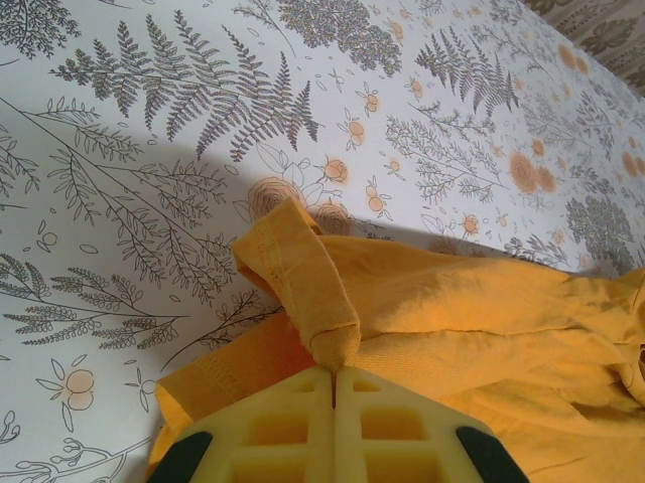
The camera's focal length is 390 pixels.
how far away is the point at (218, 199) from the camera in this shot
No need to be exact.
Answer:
Close to 23cm.
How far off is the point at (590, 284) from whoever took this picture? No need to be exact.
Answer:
37cm.
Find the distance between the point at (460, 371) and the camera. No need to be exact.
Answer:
21cm, roughly.
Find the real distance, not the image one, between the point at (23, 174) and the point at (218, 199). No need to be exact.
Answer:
About 9cm, straight-line.
